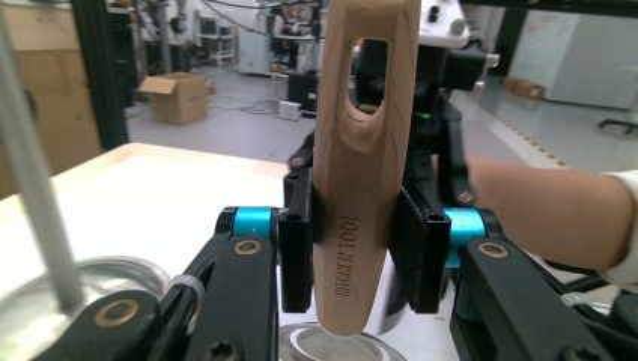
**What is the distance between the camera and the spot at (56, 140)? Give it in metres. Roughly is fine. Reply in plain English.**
The camera is 1.6 m from the spot at (56, 140).

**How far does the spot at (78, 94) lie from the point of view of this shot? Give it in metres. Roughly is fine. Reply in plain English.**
1.6 m or so.

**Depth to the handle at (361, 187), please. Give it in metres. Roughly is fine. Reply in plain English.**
Estimated at 0.1 m.

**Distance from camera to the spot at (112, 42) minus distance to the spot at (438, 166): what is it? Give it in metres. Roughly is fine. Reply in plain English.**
Around 1.0 m deeper.

